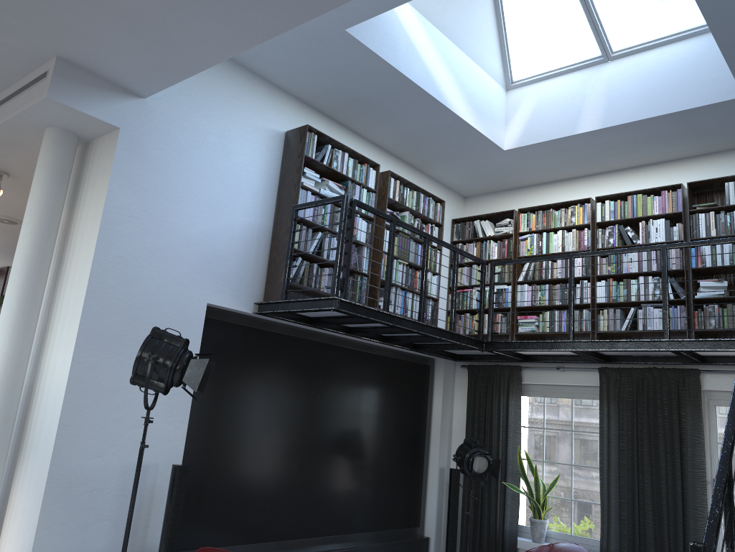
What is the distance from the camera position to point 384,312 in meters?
5.22

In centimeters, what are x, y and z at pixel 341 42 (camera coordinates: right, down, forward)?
(-21, -166, 508)

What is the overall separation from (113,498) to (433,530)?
3912 millimetres

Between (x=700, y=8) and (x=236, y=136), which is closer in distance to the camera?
(x=700, y=8)

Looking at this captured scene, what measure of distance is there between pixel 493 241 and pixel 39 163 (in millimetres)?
4855

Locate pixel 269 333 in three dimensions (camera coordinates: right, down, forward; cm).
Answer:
(-87, 73, 565)

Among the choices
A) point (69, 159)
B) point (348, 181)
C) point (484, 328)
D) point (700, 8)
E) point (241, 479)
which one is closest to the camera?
point (700, 8)

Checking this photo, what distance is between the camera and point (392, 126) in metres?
6.44

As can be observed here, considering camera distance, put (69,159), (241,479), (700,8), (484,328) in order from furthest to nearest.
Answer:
(484,328), (241,479), (69,159), (700,8)

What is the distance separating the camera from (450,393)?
7513 millimetres

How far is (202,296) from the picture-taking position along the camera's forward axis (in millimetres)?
5015

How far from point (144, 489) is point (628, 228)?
5.03 metres

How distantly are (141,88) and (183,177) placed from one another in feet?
2.39

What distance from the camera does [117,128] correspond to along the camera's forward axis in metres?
4.63

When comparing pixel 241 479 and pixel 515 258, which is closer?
pixel 241 479

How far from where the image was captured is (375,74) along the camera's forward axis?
5.50m

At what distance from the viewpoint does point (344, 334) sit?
6176 mm

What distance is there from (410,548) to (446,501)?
2.44 feet

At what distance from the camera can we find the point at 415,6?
568 centimetres

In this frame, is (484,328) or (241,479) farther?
(484,328)

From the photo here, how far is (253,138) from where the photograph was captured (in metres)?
5.59

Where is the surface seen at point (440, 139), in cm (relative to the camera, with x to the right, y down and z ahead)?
(76, -116, 661)

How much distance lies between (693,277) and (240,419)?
14.2 ft
